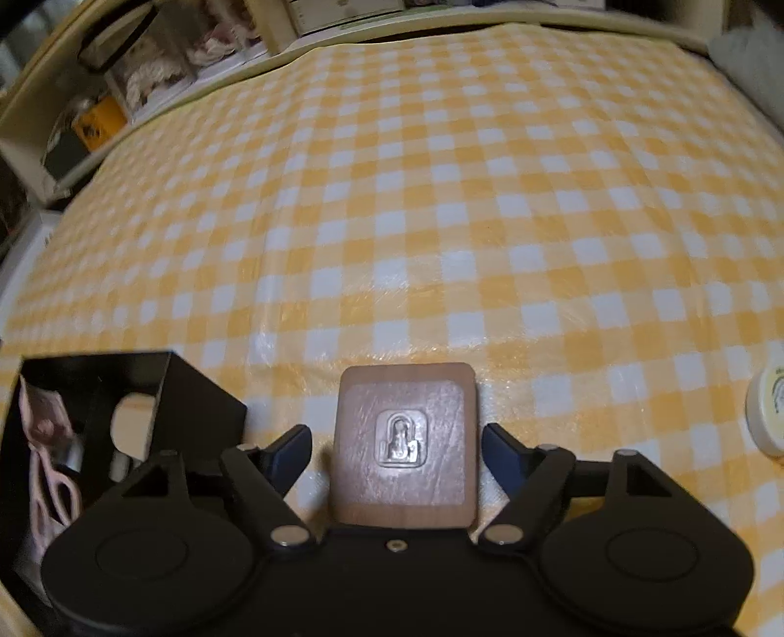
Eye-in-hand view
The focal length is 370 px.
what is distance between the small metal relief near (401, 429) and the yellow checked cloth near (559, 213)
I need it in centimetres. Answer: Approx. 16.1 centimetres.
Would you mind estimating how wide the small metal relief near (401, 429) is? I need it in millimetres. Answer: Approx. 19 millimetres.
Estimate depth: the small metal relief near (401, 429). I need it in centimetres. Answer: Approx. 13.2 centimetres.
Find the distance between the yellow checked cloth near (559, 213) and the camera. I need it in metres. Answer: Approx. 0.199 metres.
